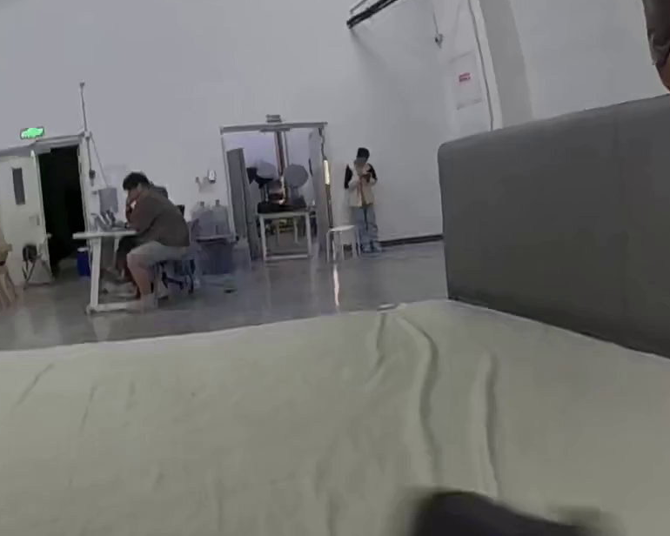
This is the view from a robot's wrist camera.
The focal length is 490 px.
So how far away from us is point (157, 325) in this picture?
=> 3.65 m from the camera.
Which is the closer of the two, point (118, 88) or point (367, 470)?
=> That's point (367, 470).
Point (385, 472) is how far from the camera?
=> Depth: 0.64 m.
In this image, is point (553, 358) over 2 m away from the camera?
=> no
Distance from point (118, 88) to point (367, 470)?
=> Best guess: 7.10 m.
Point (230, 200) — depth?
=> Looks like 7.16 m.
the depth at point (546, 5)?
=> Roughly 6.79 m from the viewpoint.
